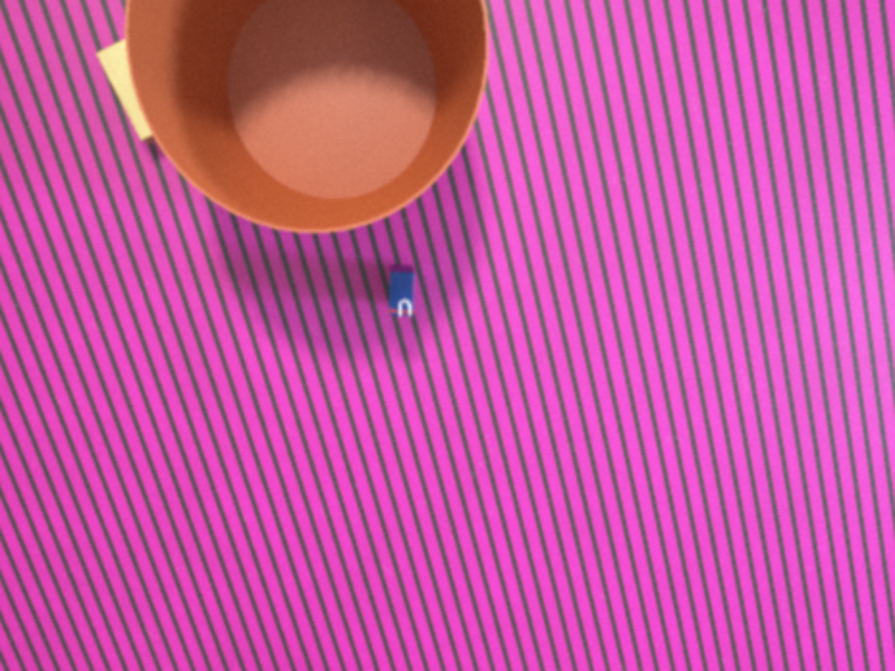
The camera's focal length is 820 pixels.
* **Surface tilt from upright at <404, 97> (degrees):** 90
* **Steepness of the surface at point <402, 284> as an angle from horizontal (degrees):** 1
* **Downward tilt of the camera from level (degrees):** 81
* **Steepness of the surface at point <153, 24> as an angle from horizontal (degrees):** 89
